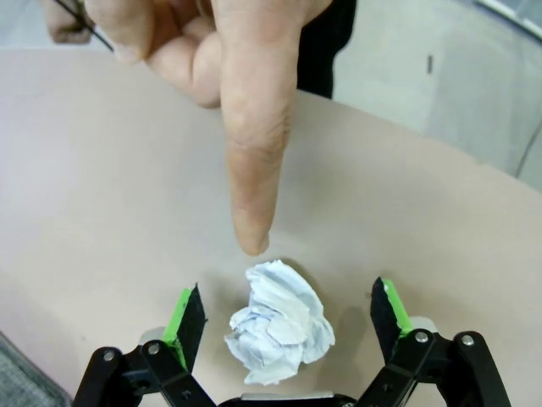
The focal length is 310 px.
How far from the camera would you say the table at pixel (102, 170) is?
7.4 inches.
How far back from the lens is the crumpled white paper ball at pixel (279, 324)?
It's about 4.9 inches away.
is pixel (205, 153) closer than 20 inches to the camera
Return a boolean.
True
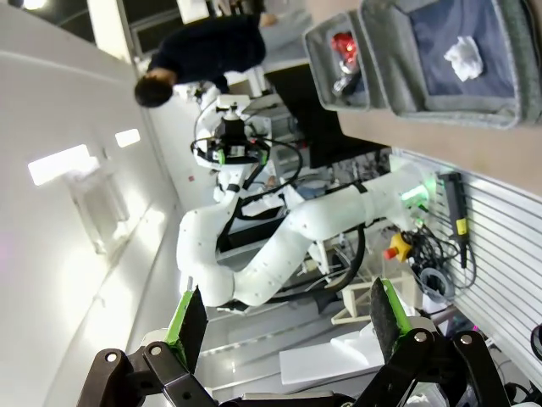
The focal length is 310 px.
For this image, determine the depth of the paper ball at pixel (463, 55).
The paper ball at pixel (463, 55) sits about 12.8 inches away.
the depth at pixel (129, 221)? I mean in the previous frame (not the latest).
Approximately 7.1 inches.
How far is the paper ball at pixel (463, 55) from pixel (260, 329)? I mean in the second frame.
149.8 inches
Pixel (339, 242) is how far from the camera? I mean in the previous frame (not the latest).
6.4 inches, roughly.
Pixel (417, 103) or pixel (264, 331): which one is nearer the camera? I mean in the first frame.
Should be pixel (264, 331).
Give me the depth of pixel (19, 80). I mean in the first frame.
I'd say 8.4 inches.
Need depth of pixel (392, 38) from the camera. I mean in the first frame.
Close to 41.5 inches.
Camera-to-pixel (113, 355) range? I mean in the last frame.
I'd estimate 3.7 inches.
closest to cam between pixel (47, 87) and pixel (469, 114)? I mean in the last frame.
Pretty sure it's pixel (469, 114).
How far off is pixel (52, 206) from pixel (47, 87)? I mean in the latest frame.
It's about 46.8 inches.
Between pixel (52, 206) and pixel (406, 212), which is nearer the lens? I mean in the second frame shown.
Should be pixel (406, 212).
